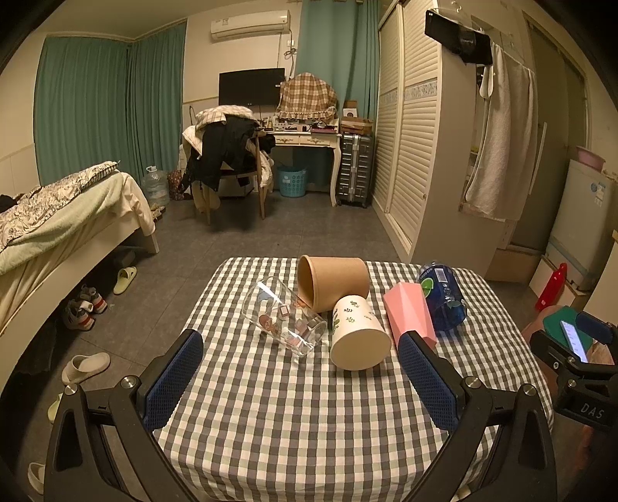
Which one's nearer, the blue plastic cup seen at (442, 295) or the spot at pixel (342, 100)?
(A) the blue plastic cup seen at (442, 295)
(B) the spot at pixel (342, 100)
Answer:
A
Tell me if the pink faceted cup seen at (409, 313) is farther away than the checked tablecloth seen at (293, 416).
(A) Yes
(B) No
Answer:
A
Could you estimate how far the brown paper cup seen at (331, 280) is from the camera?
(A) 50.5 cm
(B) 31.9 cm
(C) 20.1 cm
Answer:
B
